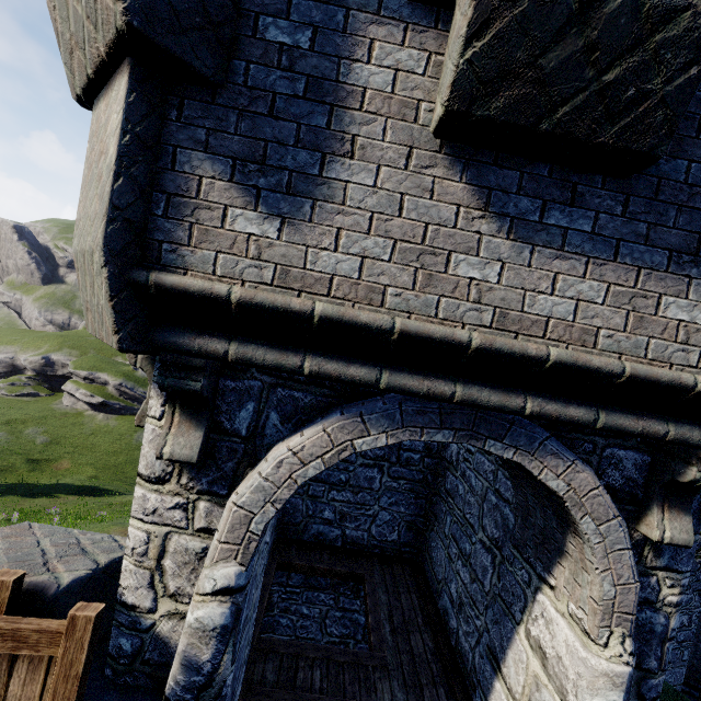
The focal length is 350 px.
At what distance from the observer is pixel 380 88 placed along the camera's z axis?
2.26 meters

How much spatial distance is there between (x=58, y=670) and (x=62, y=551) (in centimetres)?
128

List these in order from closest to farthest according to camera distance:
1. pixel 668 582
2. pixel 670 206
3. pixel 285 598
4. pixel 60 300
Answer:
1. pixel 670 206
2. pixel 668 582
3. pixel 285 598
4. pixel 60 300

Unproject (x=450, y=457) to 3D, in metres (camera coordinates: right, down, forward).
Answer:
(1.87, 1.99, 6.53)

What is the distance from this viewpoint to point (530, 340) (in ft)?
7.84

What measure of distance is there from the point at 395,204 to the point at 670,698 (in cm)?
725

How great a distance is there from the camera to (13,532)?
3406 millimetres

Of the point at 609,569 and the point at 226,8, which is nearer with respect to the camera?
the point at 226,8

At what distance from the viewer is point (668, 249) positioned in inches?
94.0

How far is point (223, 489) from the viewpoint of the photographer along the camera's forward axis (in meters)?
2.87

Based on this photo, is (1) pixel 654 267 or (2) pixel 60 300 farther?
(2) pixel 60 300

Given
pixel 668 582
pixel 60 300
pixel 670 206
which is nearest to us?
pixel 670 206

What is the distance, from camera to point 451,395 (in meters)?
2.46

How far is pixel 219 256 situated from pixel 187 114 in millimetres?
908

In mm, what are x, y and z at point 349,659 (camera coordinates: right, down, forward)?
(-7, 4117, 4664)

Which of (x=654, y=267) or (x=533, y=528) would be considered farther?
(x=533, y=528)

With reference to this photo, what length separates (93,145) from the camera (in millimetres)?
2475

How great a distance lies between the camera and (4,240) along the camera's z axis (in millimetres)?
68500

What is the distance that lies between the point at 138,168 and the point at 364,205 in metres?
1.42

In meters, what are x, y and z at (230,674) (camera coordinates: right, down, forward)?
(-0.94, 2.53, 2.74)

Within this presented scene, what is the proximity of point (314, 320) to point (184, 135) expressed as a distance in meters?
1.43

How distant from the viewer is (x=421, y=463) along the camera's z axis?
699 centimetres

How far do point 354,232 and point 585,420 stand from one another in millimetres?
2096
